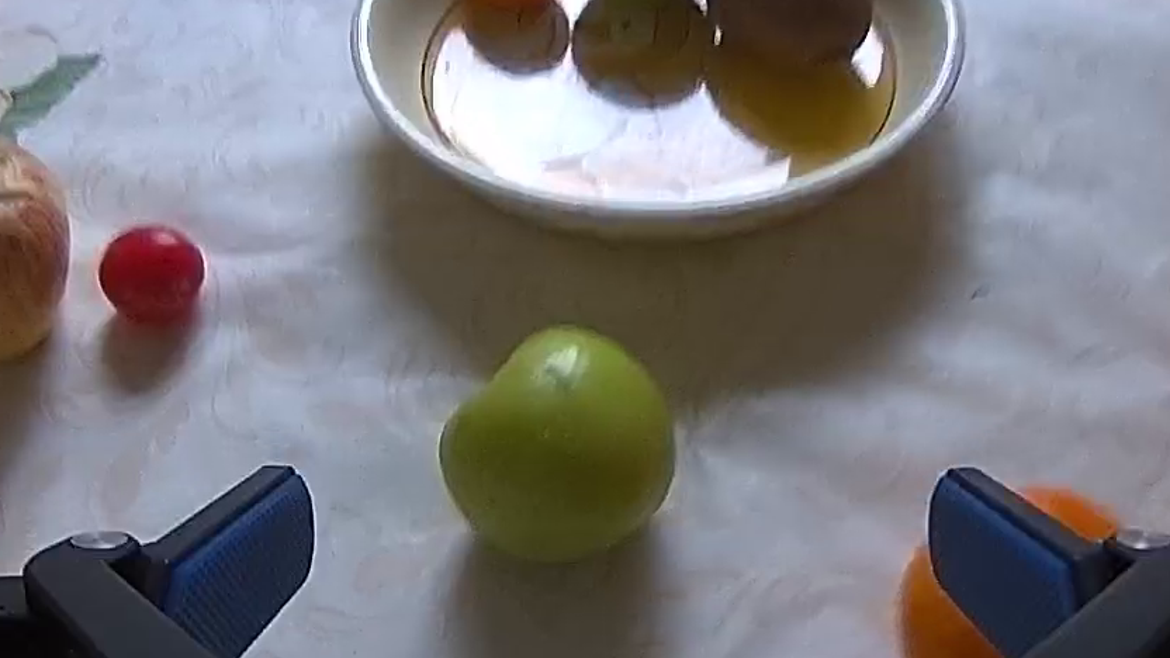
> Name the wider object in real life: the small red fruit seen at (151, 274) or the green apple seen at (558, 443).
green apple
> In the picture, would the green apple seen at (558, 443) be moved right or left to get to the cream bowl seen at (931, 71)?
right
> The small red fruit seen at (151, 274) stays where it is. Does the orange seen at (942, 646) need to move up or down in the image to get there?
up
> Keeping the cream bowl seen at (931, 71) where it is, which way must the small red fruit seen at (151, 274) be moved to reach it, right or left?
right
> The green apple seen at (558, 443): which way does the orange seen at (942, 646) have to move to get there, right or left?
left
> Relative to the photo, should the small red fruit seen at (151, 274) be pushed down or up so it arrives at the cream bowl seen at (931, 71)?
up
